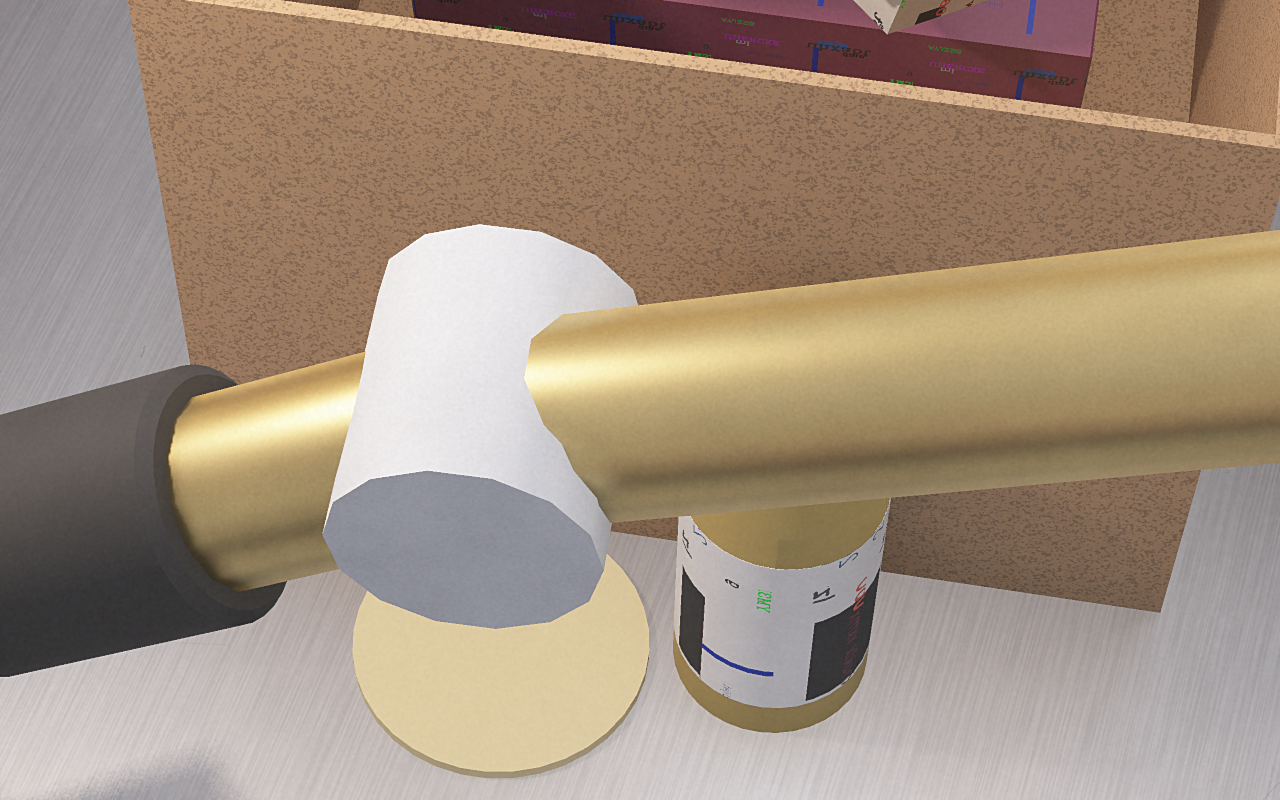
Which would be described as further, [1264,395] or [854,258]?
[854,258]

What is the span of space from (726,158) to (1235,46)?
7.75 inches

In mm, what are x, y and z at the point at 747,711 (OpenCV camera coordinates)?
(32, 92, 928)

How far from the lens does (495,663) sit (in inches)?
37.16

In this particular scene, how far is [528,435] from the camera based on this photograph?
2.133ft

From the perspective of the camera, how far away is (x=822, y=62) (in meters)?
1.043

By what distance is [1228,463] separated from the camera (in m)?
0.617

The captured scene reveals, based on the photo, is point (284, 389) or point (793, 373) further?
point (284, 389)

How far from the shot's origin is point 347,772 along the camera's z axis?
92.6 cm

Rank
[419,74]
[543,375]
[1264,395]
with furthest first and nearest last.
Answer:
[419,74] > [543,375] > [1264,395]

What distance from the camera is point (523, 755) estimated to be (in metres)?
0.926

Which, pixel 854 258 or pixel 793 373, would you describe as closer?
pixel 793 373

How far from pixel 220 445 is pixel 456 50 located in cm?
16.0

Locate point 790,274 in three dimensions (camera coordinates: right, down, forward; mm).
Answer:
(41, -34, 858)

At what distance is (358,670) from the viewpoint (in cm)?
94.2

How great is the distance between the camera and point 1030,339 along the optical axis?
2.017 feet

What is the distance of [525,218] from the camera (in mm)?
857

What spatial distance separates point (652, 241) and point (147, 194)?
0.260m

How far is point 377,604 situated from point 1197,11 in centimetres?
37.2

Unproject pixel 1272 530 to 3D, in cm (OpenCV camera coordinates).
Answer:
(19.8, 4.1, 98.1)

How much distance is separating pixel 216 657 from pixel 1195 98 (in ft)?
1.247

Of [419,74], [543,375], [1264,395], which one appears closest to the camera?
[1264,395]

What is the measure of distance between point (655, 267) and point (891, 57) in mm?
200
